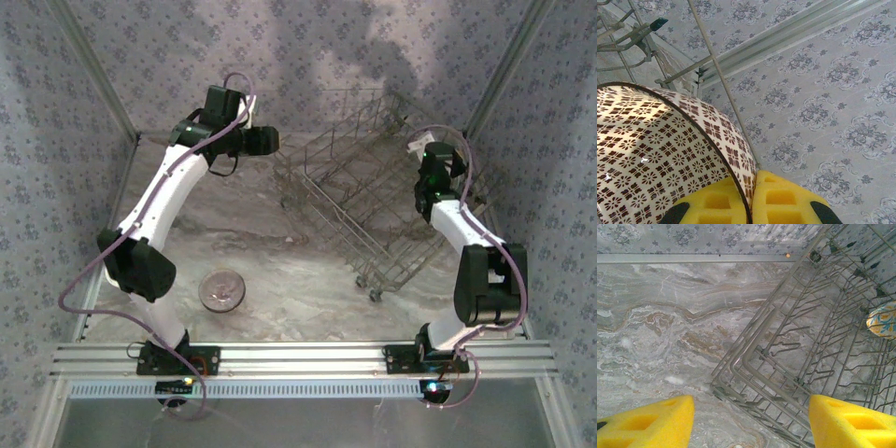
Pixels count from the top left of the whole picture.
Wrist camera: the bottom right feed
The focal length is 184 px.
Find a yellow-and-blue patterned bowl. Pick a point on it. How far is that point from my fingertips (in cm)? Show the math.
Where the fingertips would meet: at (751, 405), depth ≈ 9.3 cm
Yellow-and-blue patterned bowl: at (883, 319), depth ≈ 51.7 cm
Ahead = object depth - fingertip depth = 51.7 - 9.3 = 42.4 cm
Right of the fingertips ≈ 38.2 cm
Down from the fingertips ≈ -8.2 cm
Total distance = √(ahead² + right² + down²) = √(42.4² + 38.2² + (-8.2)²) = 57.7 cm
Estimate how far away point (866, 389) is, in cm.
49.0
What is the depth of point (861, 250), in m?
0.660
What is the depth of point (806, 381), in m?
0.436
